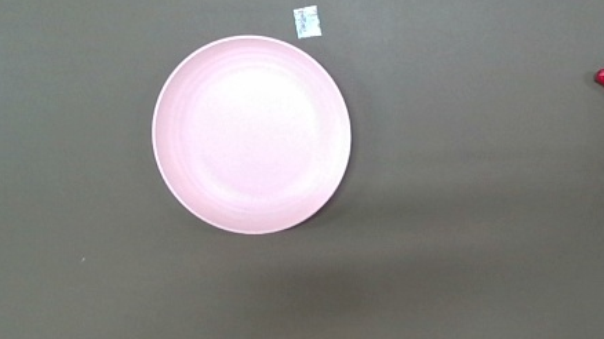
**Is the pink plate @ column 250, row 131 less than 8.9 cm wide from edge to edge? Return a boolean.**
False

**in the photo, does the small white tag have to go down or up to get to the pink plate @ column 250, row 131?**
down

